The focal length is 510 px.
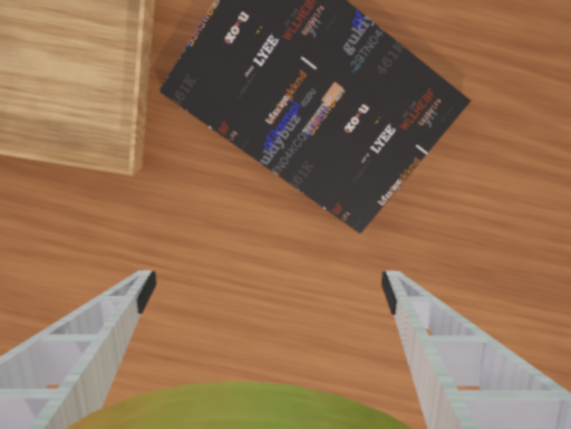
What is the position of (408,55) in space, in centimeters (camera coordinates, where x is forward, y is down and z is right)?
(41.8, -13.0, 10.1)

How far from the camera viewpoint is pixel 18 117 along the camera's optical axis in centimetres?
45.4

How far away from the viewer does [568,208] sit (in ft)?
1.556

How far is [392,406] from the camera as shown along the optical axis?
0.549 m

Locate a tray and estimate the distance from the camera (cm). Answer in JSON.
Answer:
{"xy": [75, 82], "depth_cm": 44.3}

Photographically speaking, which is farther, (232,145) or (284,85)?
(232,145)

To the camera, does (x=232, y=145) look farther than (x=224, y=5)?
Yes

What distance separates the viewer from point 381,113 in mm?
434

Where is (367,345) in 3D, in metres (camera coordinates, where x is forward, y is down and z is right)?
(0.525, 0.135, 0.084)

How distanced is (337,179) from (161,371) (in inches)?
10.99

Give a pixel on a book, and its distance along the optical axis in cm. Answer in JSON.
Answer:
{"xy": [316, 98], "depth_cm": 43.1}

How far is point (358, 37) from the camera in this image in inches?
16.32

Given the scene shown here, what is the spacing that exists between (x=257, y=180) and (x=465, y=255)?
0.213m

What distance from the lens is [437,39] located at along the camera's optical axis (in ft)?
1.408

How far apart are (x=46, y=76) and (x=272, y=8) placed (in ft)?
0.671

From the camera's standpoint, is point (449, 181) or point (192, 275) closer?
point (449, 181)

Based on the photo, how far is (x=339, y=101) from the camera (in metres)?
0.431

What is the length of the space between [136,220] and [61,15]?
0.187 meters

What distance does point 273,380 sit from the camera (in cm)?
54.1
